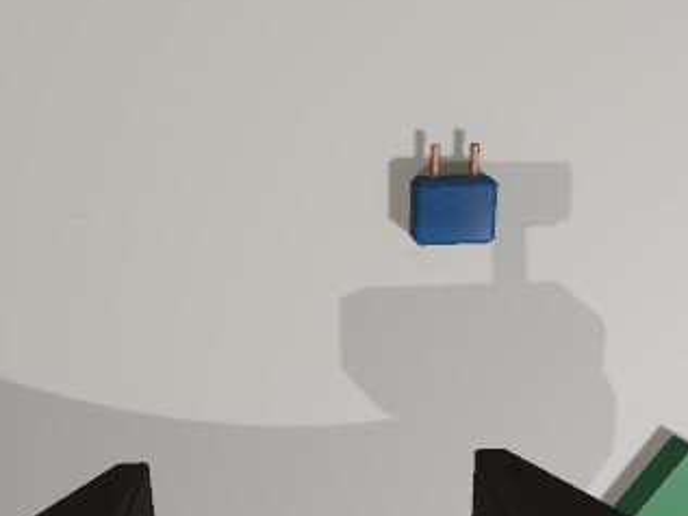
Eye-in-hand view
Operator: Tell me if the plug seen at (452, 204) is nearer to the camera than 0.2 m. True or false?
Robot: false
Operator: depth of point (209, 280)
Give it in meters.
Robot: Roughly 0.369 m.
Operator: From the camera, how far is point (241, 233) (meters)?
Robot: Maybe 0.364 m.
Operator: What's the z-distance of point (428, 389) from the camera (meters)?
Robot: Somewhere near 0.398 m.
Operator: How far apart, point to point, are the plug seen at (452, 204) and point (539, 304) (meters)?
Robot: Around 0.082 m, point to point.
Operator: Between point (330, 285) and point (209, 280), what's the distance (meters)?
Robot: ~0.062 m
